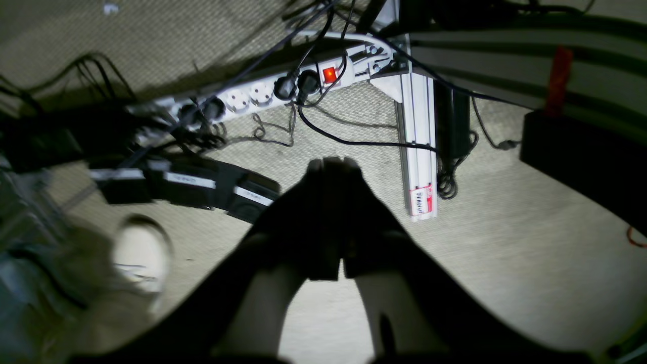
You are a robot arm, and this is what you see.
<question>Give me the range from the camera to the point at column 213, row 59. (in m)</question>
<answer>0.506</answer>
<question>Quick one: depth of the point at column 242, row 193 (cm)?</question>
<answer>60.3</answer>
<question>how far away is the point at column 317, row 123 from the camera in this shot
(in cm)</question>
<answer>58.7</answer>
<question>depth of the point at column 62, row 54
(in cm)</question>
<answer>47.7</answer>
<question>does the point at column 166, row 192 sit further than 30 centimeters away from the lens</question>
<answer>yep</answer>
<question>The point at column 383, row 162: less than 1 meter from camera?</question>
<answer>yep</answer>
